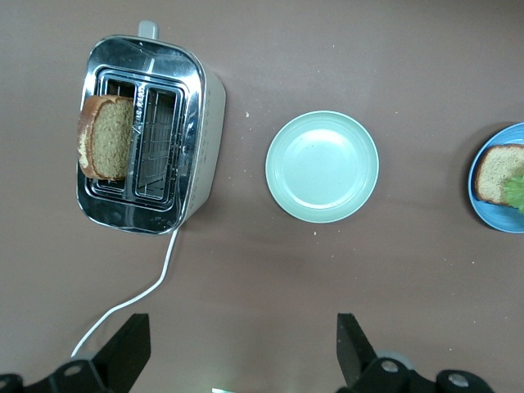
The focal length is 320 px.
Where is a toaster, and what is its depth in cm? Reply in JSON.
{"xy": [205, 107], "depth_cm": 40.9}
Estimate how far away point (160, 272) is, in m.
0.633
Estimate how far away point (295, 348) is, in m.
0.660
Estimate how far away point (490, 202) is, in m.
0.566
